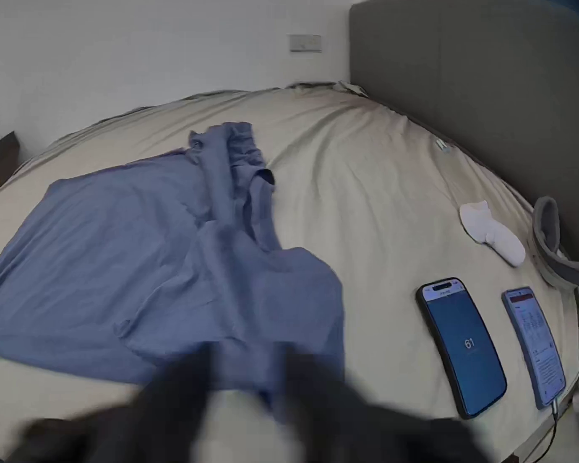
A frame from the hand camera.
(1) Which would the camera see as farther away: the spot at <143, 150> or the spot at <239, 42>?
[A] the spot at <239, 42>
[B] the spot at <143, 150>
Solution: A
(2) how far behind the spot at <49, 339>, depth-wise, is the spot at <65, 225>?
[A] 161mm
[B] 630mm
[C] 254mm
[D] 400mm
Solution: A
(3) which is deeper the spot at <102, 128> or the spot at <331, 227>
[A] the spot at <331, 227>
[B] the spot at <102, 128>
Solution: B
(4) What's the range from the camera to the spot at <425, 198>?
[A] 369mm
[B] 212mm
Solution: A
(5) How far would I have to move to get from the spot at <102, 128> to the spot at <425, 198> in a straight line?
[A] 2917mm
[B] 1367mm
Solution: B
(6) What distance is there between the spot at <49, 339> and the spot at <143, 150>?
[A] 560mm
[B] 946mm
Solution: A
